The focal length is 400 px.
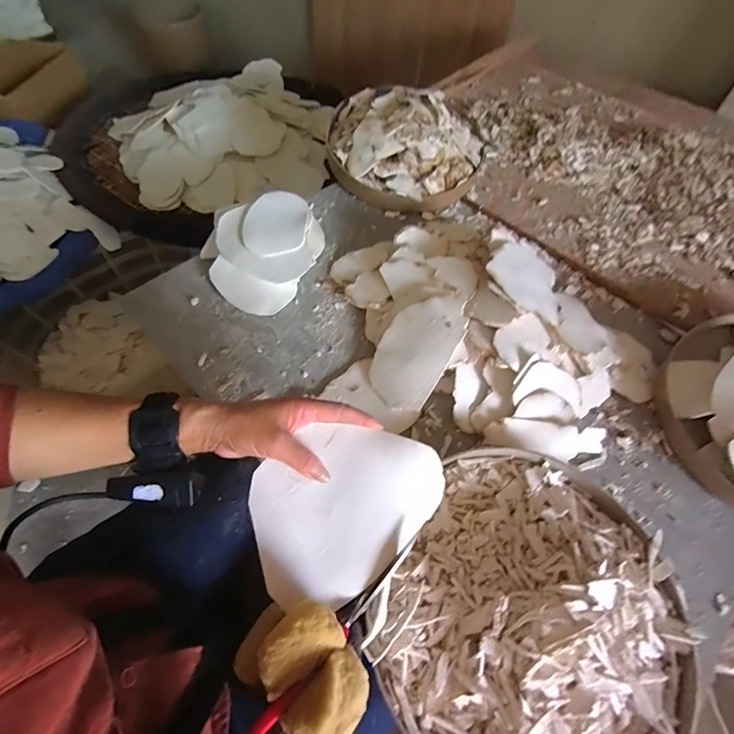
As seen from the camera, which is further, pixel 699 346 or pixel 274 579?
pixel 699 346

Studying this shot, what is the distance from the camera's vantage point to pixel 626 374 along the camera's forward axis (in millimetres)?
564

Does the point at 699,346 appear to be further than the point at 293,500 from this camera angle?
Yes

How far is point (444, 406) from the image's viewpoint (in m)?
0.53

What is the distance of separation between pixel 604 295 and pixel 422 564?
0.53m

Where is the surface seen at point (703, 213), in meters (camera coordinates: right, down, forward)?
(0.598, -0.274, 0.704)

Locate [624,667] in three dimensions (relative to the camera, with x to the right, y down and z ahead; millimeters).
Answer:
(223, 261, 343)

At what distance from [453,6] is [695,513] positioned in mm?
1493

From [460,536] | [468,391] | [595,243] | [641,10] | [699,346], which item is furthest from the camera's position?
[641,10]

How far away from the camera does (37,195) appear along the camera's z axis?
103.3 centimetres

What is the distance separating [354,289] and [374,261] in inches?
2.64

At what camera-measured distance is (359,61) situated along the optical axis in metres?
1.58

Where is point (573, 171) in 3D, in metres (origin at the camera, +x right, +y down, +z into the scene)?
(0.409, -0.388, 0.784)

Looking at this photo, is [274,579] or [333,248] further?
[333,248]

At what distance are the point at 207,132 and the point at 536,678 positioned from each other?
1340 millimetres

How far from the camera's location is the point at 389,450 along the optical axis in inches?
14.56

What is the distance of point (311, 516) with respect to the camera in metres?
0.35

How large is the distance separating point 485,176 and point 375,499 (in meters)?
0.69

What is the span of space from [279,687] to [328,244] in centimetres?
58.3

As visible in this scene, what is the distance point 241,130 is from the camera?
1.11 m

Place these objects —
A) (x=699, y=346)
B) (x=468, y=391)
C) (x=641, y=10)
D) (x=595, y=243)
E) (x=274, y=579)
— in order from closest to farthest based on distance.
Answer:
1. (x=274, y=579)
2. (x=468, y=391)
3. (x=699, y=346)
4. (x=595, y=243)
5. (x=641, y=10)

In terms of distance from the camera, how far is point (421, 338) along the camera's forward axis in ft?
1.73

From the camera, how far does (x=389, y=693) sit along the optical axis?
0.34m
